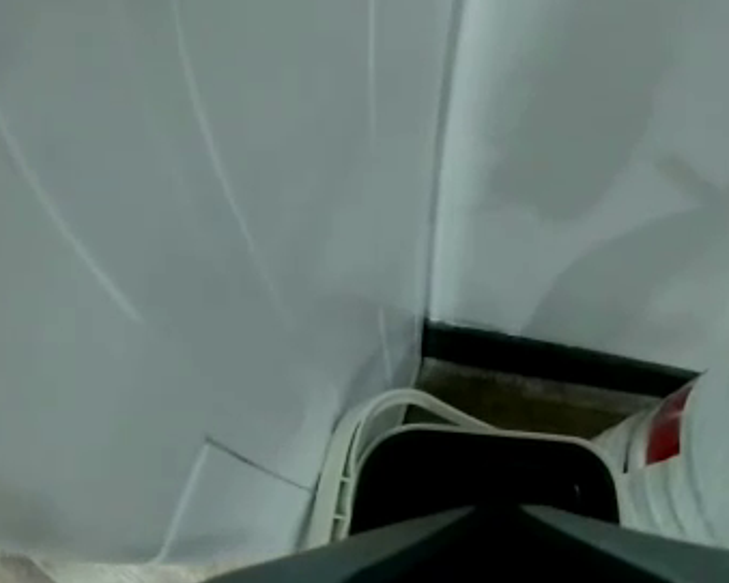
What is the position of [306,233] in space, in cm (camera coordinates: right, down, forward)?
(-2.2, -2.1, 12.8)

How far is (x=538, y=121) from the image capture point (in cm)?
22.4

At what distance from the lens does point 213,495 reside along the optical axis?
0.317ft

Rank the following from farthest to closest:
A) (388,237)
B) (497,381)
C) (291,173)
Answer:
1. (497,381)
2. (388,237)
3. (291,173)

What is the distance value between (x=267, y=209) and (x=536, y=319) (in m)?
0.385

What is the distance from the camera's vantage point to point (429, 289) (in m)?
0.420

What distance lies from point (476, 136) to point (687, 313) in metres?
0.339

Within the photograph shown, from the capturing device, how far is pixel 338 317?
6.86 inches

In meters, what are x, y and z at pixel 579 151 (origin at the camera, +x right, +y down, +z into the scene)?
(0.166, -0.125, 0.223)

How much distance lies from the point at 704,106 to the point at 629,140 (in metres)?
0.067

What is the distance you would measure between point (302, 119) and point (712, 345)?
0.550 metres

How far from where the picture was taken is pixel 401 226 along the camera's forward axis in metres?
0.234

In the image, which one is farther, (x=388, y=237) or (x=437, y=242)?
(x=437, y=242)

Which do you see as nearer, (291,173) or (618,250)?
(291,173)

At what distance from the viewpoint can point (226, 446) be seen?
10.3 cm

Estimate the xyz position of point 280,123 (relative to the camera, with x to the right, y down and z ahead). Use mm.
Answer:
(-26, -47, 95)

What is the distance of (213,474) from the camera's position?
97 mm

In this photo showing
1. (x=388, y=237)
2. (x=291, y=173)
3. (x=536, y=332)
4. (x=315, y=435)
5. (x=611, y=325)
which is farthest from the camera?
(x=536, y=332)

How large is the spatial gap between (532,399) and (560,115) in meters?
0.421

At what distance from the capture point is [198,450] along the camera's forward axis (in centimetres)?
9.1

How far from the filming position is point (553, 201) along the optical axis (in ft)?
0.870

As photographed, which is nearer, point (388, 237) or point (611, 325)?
point (388, 237)

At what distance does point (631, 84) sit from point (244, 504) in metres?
0.335
